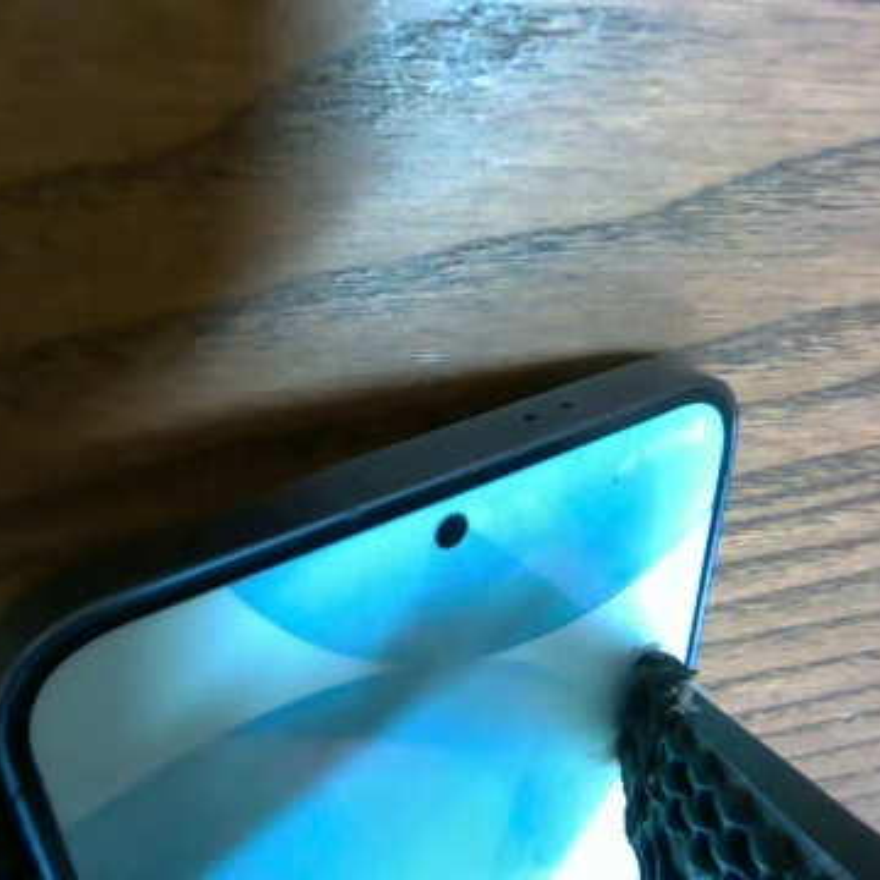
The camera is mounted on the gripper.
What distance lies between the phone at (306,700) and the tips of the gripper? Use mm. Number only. 17
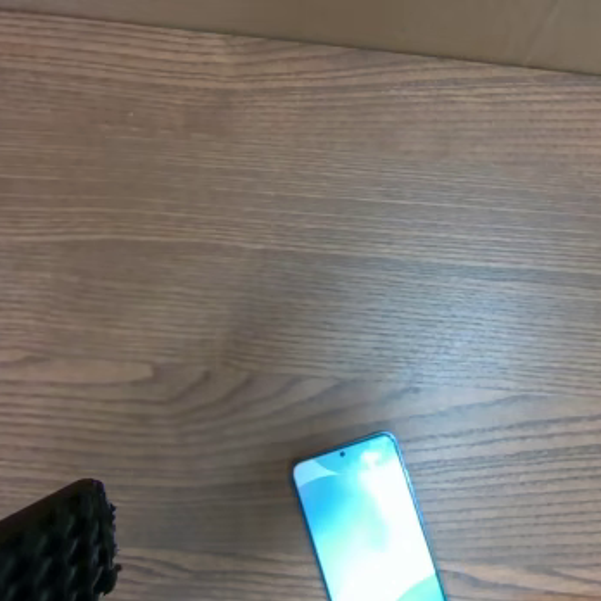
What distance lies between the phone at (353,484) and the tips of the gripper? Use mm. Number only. 302
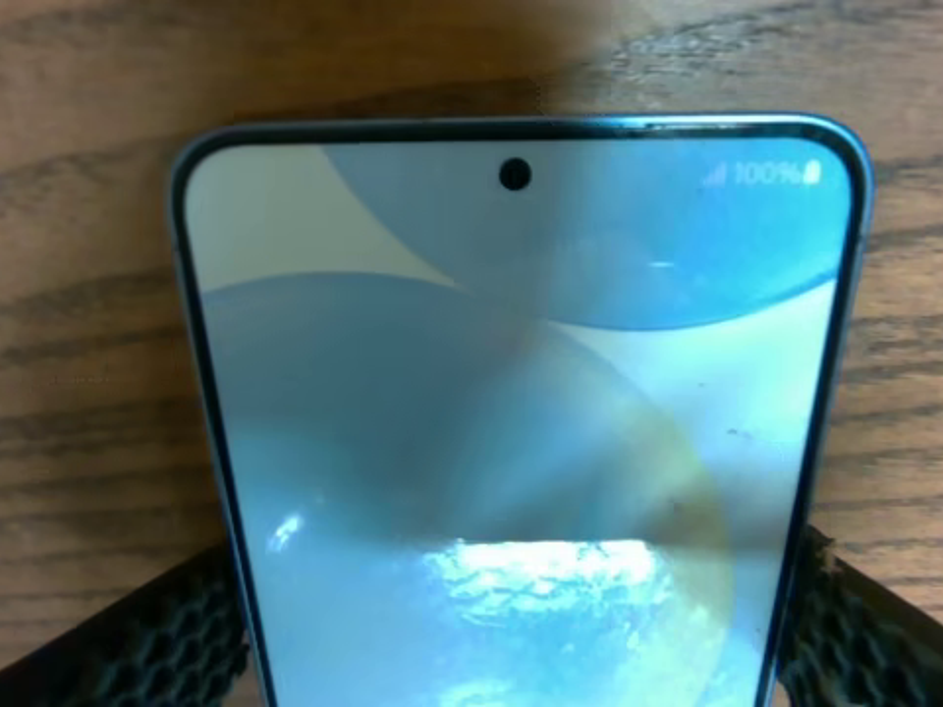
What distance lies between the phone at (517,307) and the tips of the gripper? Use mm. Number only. 46
